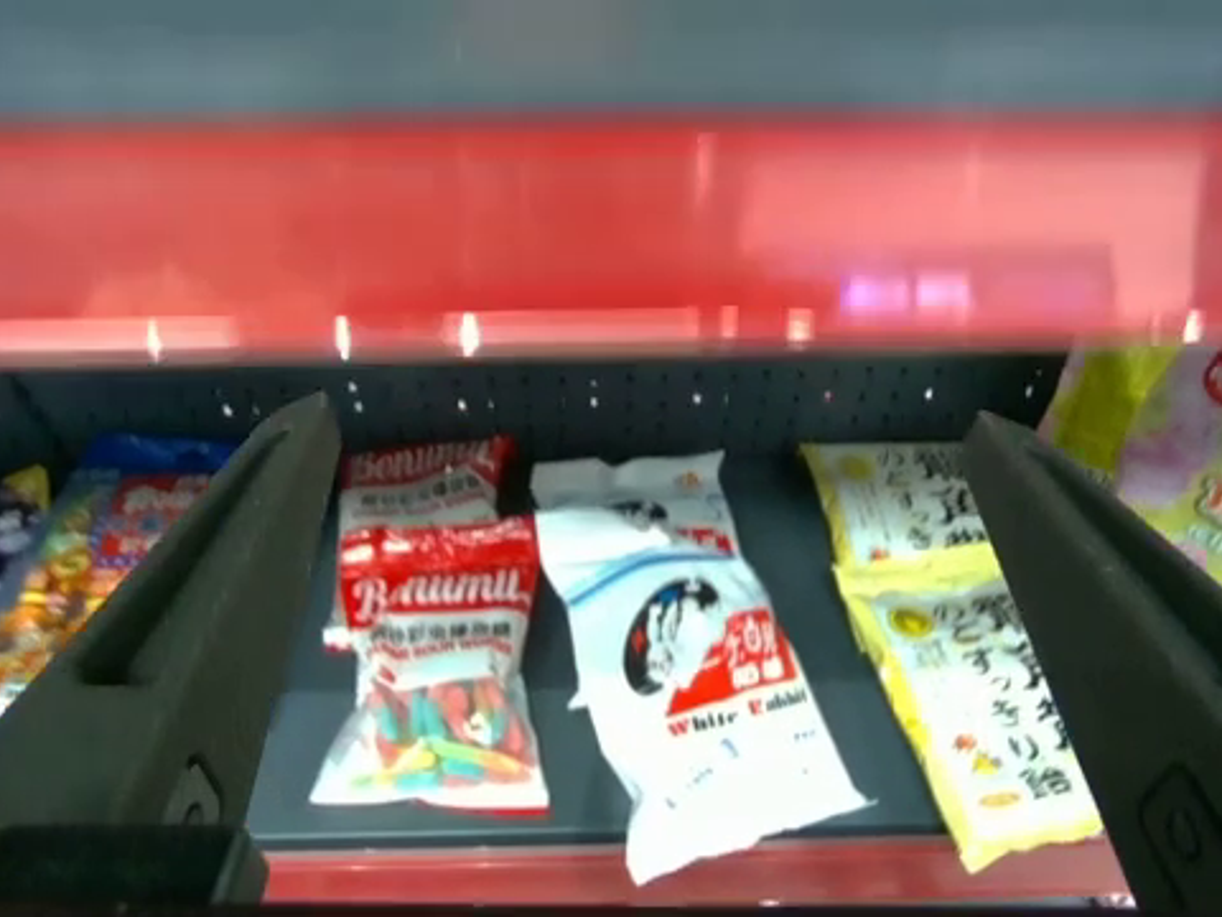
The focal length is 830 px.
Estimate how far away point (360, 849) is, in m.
0.444
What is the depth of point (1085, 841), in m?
0.443
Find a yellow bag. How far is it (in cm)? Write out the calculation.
Position in the image: (938, 627)
Edge pixels: (909, 558), (1030, 850)
Apparent size = √((1030 − 909)² + (850 − 558)²) = 316 px
True size ≈ 18.9 cm
Distance = focal length × true size ÷ apparent size = 830 × 18.9 ÷ 316 = 49.6 cm
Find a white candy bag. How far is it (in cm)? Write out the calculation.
Position in the image: (706, 717)
Edge pixels: (641, 528), (750, 846)
Apparent size = √((750 − 641)² + (846 − 528)²) = 336 px
True size ≈ 18.3 cm
Distance = focal length × true size ÷ apparent size = 830 × 18.3 ÷ 336 = 45.2 cm
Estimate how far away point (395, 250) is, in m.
0.150
